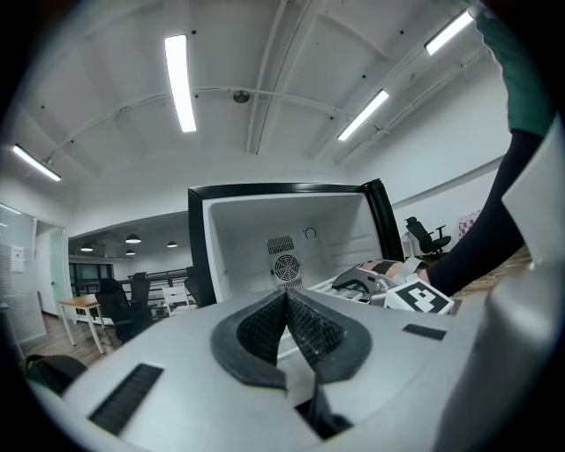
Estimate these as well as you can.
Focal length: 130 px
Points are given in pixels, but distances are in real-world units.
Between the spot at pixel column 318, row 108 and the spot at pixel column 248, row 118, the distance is four feet.
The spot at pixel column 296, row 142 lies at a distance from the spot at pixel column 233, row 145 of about five feet.
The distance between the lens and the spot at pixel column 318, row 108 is six feet.
